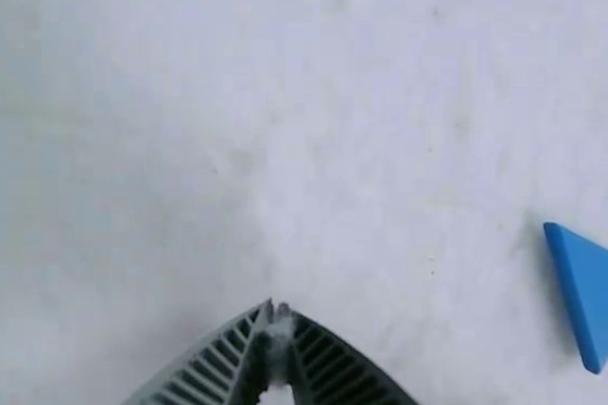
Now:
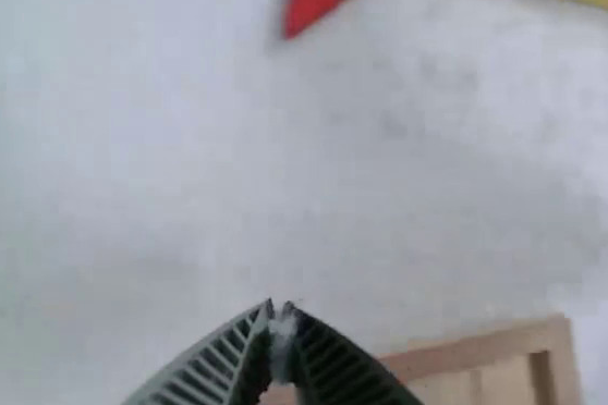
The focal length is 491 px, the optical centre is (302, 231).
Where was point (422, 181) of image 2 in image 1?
out of view
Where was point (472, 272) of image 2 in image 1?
out of view
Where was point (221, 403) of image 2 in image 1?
on the gripper
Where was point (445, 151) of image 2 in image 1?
out of view
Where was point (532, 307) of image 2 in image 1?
out of view
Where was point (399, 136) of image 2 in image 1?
out of view
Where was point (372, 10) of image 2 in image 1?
out of view
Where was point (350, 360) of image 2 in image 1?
on the gripper
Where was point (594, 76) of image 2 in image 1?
out of view
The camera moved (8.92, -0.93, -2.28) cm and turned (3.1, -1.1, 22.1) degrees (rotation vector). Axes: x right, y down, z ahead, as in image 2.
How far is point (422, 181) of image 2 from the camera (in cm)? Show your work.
Same point in image 1: out of view, so can't triangulate
Depth ~ 17.6 cm
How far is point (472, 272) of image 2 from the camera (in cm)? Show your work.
Same point in image 1: out of view, so can't triangulate
Depth ~ 17.7 cm
